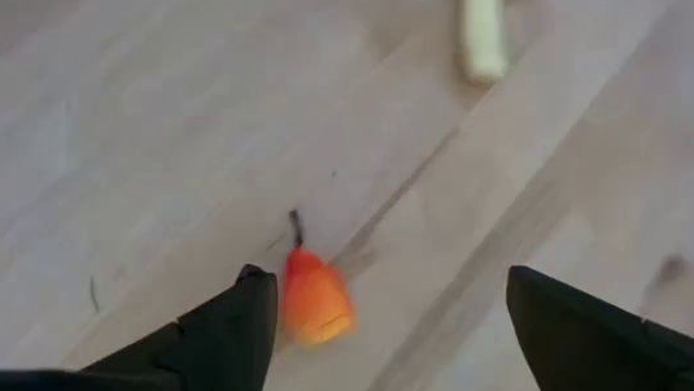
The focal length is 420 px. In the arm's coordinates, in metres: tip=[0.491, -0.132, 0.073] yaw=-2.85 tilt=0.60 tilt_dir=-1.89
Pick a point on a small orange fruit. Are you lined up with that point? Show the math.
Small orange fruit: pixel (314, 299)
Where the gripper would land, going straight down: (330, 276)
Error right in the image ≈ -0.006 m
Error up in the image ≈ -0.007 m
Image right, in the arm's axes = (cos(yaw), sin(yaw)) = (cos(-2.85), sin(-2.85)) = (-0.958, -0.287)
Image up, in the arm's axes = (-sin(yaw), cos(yaw)) = (0.287, -0.958)
Move = error right × image right + error up × image up = -0.006 × (-0.958, -0.287) + (-0.007) × (0.287, -0.958) = (0.004, 0.008) m
Goal = tip + move = (0.491, -0.132) + (0.004, 0.008) = (0.495, -0.124) m
Distance to move = √(0.004² + 0.008²) = 0.009 m
Lined up (within 0.02 m)? 0.009 < 0.02, so yes
